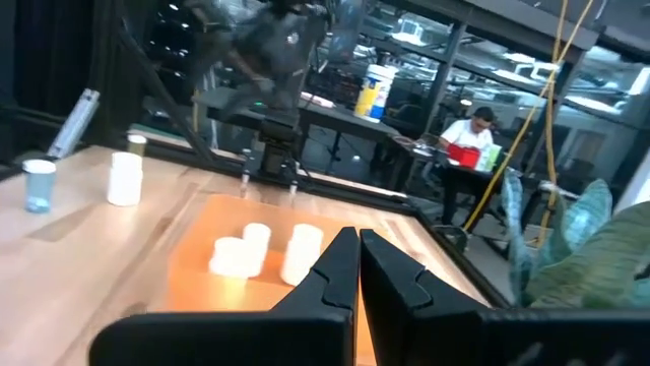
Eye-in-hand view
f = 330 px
At its longest, the bottle at pixel [125, 176] measures roughly 7.8 cm.
